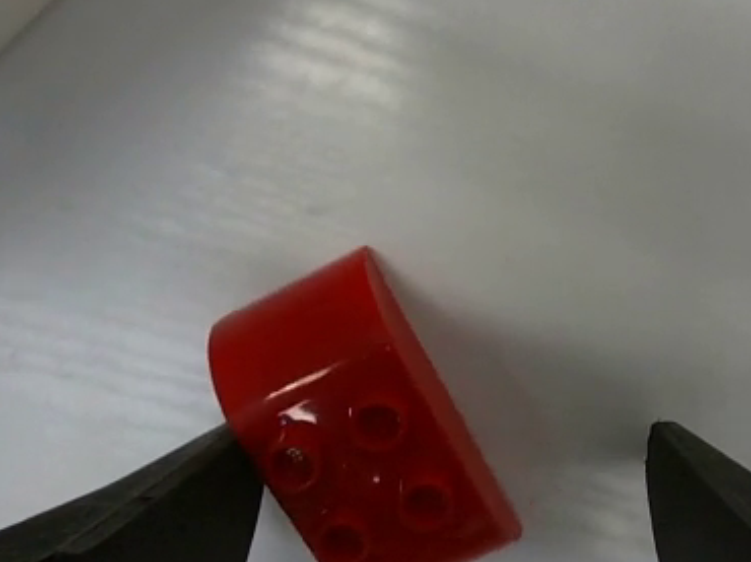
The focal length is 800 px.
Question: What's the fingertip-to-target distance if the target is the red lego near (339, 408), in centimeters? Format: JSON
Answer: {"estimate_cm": 3.2}

